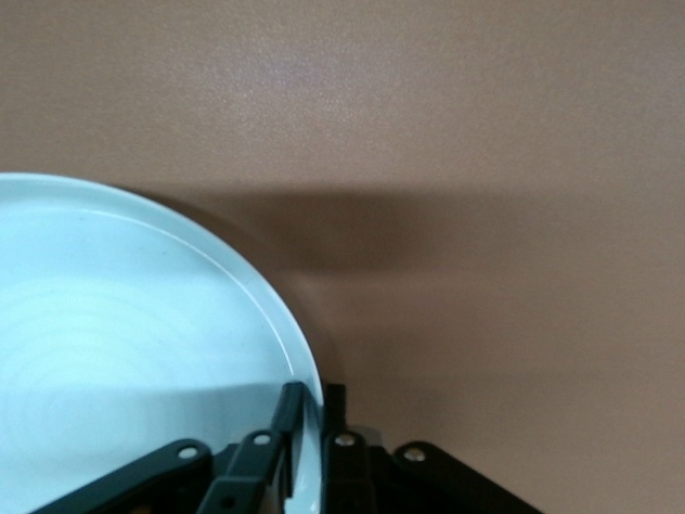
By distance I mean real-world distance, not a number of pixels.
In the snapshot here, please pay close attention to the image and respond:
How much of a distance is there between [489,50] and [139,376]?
169 mm

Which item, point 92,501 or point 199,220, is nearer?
point 92,501

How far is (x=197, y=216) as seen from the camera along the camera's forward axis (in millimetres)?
147

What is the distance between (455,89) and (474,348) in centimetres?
9.6

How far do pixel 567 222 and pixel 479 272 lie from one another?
1.44 inches

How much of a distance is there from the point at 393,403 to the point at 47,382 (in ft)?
0.43

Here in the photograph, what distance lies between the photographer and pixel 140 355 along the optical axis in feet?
0.50

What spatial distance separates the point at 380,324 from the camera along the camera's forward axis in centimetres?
15.9

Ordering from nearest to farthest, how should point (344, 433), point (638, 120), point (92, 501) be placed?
point (92, 501)
point (344, 433)
point (638, 120)

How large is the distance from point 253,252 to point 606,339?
0.466ft

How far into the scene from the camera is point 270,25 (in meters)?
0.13

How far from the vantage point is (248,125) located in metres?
0.14

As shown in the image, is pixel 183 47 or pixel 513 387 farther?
pixel 513 387

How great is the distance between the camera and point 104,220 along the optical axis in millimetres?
142

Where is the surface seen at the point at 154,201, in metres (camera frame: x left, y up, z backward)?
(0.065, 0.019, -0.145)

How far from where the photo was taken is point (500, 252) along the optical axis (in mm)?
154

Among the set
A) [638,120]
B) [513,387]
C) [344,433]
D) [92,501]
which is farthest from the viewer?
[513,387]

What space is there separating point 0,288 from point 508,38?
0.19 metres

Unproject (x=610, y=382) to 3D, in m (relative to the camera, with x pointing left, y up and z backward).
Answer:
(-0.110, -0.051, -0.169)

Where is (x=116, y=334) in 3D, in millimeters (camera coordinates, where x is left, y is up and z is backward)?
(82, -28, -151)

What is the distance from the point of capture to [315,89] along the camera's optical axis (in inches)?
5.46

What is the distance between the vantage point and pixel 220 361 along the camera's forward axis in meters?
0.15

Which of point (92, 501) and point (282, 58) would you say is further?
point (282, 58)
